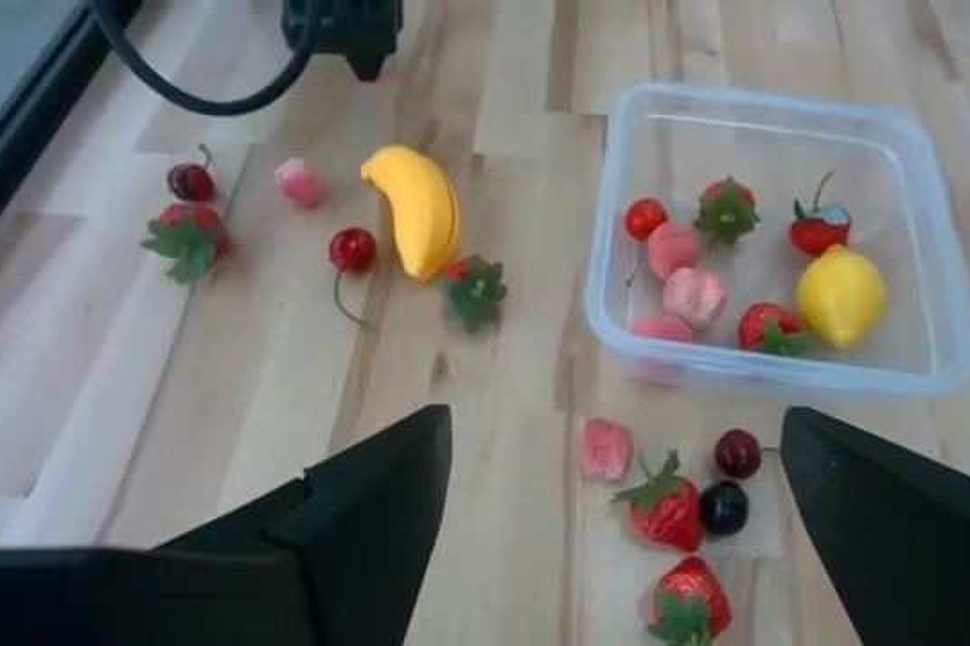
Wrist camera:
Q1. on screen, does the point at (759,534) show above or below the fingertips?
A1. below

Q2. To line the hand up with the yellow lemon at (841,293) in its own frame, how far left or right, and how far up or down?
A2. 13 cm right and 3 cm down

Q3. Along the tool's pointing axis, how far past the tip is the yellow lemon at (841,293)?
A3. 18 cm

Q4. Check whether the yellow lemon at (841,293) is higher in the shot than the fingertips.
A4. yes

